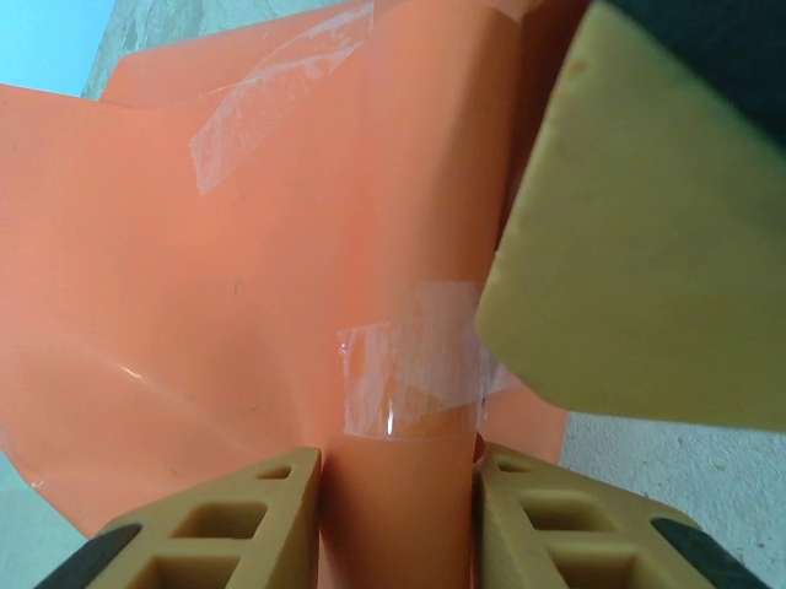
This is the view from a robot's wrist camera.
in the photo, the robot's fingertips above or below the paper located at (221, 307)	below
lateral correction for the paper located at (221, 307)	left by 4 cm
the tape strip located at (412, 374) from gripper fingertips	3 cm
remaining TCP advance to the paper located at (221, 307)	3 cm
